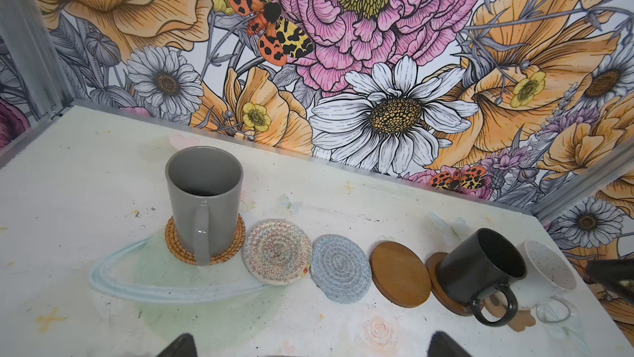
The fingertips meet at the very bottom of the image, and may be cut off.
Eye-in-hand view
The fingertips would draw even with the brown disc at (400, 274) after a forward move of 10.2 in.
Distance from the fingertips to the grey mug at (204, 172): 10.9 in.
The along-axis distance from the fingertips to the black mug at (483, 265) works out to 8.7 in.
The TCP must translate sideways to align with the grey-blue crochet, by 1.8 in to the right.
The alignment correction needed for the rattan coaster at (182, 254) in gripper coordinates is 6.8 in to the left and 4.4 in down.
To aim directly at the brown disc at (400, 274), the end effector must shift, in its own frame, down.
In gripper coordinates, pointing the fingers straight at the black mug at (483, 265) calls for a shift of 9.8 in to the right and 5.6 in down.
